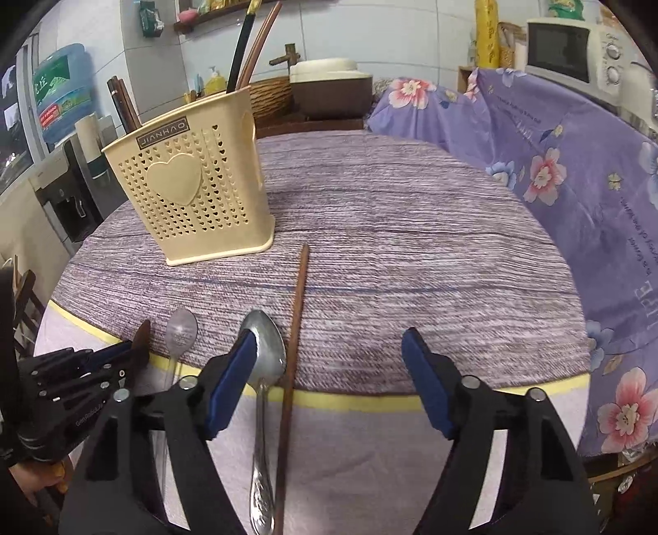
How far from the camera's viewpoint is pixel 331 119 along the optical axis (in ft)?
2.101

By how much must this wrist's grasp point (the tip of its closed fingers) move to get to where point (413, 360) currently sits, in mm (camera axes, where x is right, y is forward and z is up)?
(33, -34, -2)

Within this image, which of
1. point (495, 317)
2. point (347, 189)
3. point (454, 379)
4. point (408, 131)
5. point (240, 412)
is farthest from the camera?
point (408, 131)

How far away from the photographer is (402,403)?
13.6 cm

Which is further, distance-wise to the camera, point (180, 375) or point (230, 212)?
point (230, 212)

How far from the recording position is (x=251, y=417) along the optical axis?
0.456 feet

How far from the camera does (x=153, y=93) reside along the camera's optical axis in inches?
25.88

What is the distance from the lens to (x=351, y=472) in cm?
10.9

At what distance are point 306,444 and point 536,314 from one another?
206 millimetres

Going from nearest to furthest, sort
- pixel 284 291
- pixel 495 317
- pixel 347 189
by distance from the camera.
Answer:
pixel 495 317, pixel 284 291, pixel 347 189

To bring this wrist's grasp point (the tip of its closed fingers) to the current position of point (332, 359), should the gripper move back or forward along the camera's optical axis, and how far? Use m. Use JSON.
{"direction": "forward", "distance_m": 0.036}

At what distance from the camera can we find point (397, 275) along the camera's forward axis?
0.212 meters

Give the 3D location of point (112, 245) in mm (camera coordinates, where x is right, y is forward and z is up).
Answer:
(-363, 307, 35)

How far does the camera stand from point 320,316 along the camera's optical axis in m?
0.192

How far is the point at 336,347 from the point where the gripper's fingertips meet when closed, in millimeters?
48

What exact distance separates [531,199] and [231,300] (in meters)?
0.681

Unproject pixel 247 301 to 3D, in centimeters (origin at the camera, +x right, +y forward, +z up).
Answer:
(-7.0, 20.8, -3.1)

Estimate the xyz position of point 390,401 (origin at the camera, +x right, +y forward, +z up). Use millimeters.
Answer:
(38, 139, -85)

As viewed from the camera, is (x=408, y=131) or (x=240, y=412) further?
(x=408, y=131)

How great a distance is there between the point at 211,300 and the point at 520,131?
34.14 inches

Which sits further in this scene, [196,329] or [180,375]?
[196,329]

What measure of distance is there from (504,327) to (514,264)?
0.079 metres

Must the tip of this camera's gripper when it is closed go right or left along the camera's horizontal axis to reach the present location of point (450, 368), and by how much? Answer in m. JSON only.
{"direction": "right", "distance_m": 0.043}

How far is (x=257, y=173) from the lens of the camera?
0.217m

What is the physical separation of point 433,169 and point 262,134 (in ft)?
1.769

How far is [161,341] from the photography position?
18.3 centimetres

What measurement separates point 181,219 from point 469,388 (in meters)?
0.256
